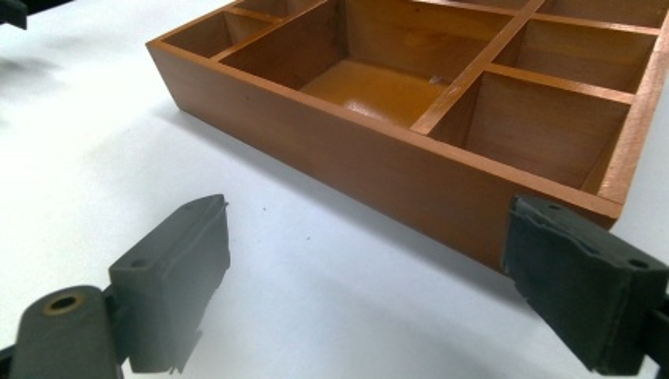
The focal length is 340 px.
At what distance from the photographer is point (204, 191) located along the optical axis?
0.194 m

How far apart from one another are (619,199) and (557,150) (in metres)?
0.069

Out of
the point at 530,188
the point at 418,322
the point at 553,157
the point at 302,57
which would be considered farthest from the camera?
the point at 302,57

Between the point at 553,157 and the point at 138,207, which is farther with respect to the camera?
the point at 138,207

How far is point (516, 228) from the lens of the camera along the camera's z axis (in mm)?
85

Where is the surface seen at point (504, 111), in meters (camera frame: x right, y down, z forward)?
(0.080, -0.036, 0.160)

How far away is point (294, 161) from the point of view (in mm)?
192

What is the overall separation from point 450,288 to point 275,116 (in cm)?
11.4

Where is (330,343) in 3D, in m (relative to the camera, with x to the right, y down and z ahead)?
(-0.001, 0.059, 0.130)

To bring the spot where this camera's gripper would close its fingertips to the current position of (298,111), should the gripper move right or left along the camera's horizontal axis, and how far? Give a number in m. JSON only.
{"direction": "left", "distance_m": 0.025}

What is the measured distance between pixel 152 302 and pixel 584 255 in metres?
0.082

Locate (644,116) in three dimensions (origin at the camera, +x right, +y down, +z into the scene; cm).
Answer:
(11.3, -2.6, 12.3)

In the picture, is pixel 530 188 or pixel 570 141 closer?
pixel 530 188

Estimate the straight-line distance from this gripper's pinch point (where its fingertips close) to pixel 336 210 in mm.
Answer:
61

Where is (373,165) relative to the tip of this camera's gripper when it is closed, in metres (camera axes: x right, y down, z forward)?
(0.008, -0.017, 0.036)

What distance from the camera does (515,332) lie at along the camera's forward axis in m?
0.125

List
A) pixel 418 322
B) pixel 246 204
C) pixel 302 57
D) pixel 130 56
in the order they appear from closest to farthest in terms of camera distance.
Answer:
pixel 418 322 → pixel 246 204 → pixel 302 57 → pixel 130 56

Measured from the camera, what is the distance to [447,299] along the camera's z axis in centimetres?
13.6

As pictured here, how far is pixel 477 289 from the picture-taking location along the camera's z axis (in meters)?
0.137

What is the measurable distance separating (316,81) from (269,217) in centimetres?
12.6

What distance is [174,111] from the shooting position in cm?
25.5

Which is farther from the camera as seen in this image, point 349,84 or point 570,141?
point 349,84

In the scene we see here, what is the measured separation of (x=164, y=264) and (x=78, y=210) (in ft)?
0.573

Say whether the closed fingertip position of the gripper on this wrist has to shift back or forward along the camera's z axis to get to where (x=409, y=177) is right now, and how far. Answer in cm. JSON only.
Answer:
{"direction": "forward", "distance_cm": 2.6}

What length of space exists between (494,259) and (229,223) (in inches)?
4.92

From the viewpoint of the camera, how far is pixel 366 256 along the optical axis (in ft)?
0.504

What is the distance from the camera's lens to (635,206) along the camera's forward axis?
0.506ft
